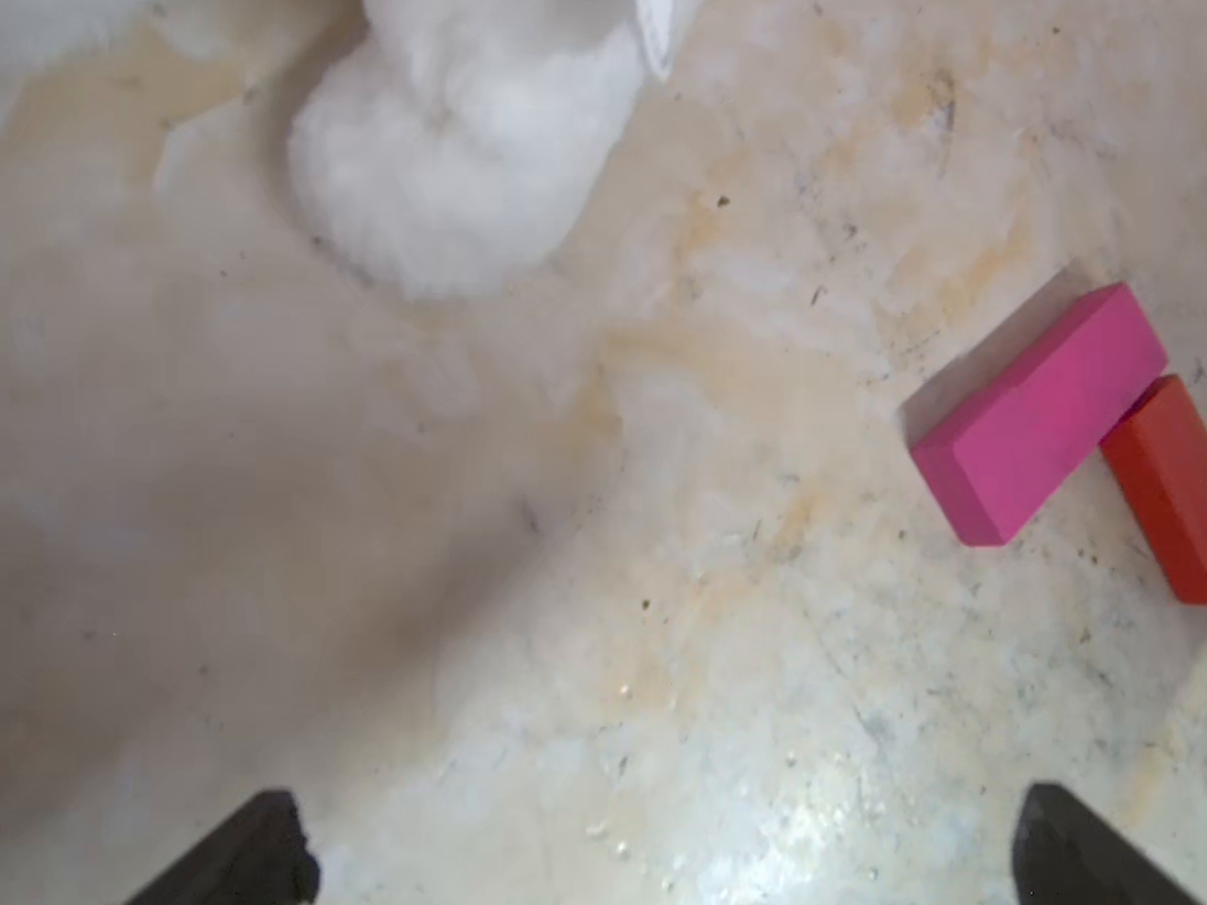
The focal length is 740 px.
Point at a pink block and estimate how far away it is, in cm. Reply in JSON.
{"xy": [1035, 421], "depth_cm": 19.9}
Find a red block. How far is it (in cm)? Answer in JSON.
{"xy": [1183, 499], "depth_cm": 21.9}
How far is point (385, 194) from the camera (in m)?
0.132
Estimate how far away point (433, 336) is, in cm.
15.7
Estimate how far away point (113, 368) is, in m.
0.134
